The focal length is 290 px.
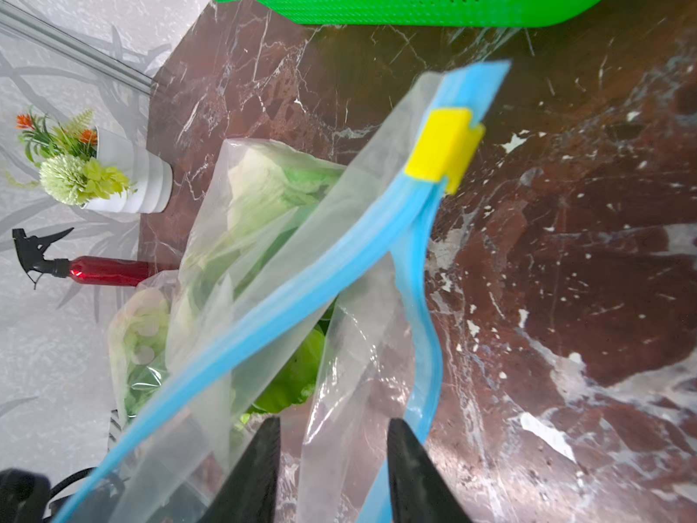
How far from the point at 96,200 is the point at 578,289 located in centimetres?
58.2

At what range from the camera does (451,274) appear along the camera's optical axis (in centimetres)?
20.5

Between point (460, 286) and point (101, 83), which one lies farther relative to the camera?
point (101, 83)

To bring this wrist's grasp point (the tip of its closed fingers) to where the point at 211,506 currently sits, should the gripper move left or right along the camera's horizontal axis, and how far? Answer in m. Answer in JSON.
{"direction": "left", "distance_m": 0.024}

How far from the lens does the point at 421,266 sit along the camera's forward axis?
0.088m

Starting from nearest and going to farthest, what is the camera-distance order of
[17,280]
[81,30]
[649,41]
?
[649,41] → [17,280] → [81,30]

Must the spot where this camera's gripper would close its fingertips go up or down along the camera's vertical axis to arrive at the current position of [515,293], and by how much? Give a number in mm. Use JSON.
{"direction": "up", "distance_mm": 34}

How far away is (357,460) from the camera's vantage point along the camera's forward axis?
0.764ft

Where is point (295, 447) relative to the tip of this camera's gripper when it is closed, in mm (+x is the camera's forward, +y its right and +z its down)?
(180, -46, 113)

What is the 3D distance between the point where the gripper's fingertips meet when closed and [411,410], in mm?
131

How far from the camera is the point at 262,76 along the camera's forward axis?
372 millimetres

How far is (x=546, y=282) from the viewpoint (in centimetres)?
17.3

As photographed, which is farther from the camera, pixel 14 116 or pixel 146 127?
pixel 146 127

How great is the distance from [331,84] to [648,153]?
0.245m

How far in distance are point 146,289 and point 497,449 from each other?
442mm

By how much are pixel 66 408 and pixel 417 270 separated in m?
0.803

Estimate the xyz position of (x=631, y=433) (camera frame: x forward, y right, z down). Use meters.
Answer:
(0.147, 0.134, 0.076)

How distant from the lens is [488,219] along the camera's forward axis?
0.194m

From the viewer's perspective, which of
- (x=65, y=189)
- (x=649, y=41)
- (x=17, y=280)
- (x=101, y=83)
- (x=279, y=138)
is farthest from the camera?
(x=101, y=83)

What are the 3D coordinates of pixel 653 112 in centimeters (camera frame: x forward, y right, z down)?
(15.4, 14.9, -6.8)

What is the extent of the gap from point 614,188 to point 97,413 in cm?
87.3

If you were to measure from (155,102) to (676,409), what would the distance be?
846mm

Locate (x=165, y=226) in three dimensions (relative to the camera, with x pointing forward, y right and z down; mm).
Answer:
(523, -340, -60)

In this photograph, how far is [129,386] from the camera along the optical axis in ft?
1.063

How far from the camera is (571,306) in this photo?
16.5 cm

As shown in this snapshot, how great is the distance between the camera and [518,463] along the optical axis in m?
0.172
